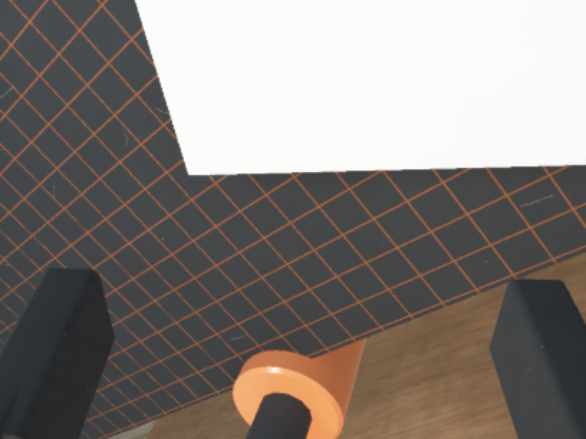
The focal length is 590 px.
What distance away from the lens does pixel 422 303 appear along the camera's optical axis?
0.39m

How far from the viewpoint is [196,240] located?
1.363 ft

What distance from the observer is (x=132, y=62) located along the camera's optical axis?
35.1cm

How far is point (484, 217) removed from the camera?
0.34m

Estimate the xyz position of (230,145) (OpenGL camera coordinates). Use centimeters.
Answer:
(-3.4, 4.0, -31.8)

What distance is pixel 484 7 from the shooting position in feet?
0.80

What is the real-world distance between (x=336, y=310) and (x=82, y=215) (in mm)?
200

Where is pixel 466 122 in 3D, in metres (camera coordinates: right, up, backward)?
(0.081, 0.045, -0.272)

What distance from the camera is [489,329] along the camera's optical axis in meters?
0.90

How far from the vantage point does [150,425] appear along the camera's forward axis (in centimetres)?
207.9

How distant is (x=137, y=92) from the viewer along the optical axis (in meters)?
0.36
